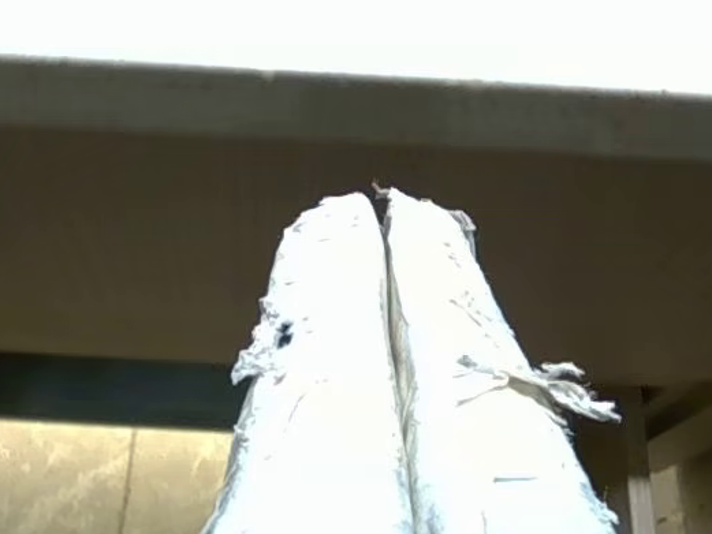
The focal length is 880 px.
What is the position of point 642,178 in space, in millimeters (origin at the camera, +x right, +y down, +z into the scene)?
(107, -33, 337)

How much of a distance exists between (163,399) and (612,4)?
0.597 metres

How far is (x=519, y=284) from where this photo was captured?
44.0 cm

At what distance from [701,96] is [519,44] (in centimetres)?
6.0

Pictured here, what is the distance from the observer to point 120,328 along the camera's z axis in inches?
20.56

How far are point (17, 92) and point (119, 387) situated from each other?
1.755 ft

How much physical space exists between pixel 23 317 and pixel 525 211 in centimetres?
30.4

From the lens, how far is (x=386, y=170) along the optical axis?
331 mm

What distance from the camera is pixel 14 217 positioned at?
1.263 feet

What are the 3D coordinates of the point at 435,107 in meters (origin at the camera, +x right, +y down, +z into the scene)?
(0.025, -0.052, 0.289)

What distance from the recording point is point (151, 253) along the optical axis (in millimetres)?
417

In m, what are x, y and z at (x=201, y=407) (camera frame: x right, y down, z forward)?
(-0.140, 0.126, 0.779)

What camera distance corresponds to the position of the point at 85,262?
43.1 centimetres

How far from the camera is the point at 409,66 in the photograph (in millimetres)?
271

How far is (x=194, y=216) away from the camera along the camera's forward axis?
379 mm

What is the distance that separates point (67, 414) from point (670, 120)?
61.5 cm

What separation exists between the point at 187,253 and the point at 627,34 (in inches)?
8.81

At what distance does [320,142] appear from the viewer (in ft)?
1.027
